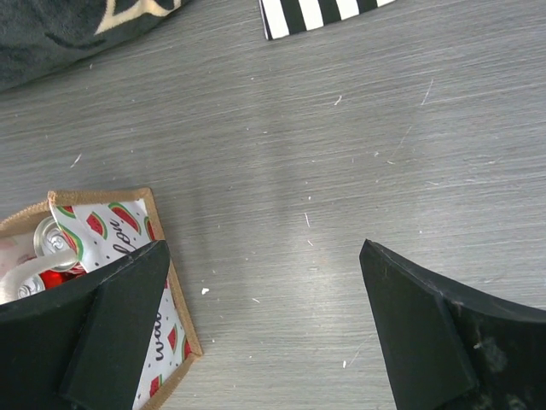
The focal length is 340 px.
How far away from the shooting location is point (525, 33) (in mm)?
329

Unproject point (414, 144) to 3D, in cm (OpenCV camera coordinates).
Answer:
(15.5, -6.8, 35.5)

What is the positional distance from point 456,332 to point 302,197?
310 mm

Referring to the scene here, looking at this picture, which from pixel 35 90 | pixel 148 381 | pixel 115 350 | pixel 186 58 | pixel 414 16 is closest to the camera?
pixel 115 350

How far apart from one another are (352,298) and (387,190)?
0.13 m

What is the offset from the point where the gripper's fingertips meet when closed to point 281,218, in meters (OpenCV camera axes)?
(0.018, -0.007, 0.238)

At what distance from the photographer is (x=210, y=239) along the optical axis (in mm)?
406

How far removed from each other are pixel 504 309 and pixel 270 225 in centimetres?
32.2

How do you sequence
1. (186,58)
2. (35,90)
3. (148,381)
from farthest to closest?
(35,90)
(186,58)
(148,381)

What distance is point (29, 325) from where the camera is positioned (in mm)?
64

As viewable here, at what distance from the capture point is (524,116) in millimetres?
333

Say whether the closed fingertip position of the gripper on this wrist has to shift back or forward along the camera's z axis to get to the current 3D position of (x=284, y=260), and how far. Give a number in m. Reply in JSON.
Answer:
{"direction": "forward", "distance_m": 0.240}

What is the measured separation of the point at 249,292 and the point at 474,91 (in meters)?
0.33

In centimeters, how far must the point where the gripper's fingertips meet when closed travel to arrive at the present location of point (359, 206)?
24.4

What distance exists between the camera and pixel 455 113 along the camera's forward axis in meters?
0.34

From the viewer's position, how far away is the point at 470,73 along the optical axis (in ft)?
1.12

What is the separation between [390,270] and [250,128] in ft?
1.00

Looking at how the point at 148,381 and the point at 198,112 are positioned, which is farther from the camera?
the point at 198,112

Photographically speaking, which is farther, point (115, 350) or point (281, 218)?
point (281, 218)

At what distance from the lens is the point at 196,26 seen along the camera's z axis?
0.40m

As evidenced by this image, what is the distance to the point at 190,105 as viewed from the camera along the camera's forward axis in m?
0.40

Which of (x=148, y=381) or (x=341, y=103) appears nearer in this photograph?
(x=148, y=381)

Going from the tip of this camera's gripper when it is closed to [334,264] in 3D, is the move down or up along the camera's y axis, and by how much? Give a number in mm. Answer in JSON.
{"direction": "down", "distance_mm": 45}

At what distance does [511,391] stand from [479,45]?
1.248 ft

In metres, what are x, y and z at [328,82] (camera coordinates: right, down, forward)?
(0.066, -0.140, 0.369)

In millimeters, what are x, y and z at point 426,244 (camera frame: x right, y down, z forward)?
(170, 38, 357)

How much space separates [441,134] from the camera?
13.73 inches
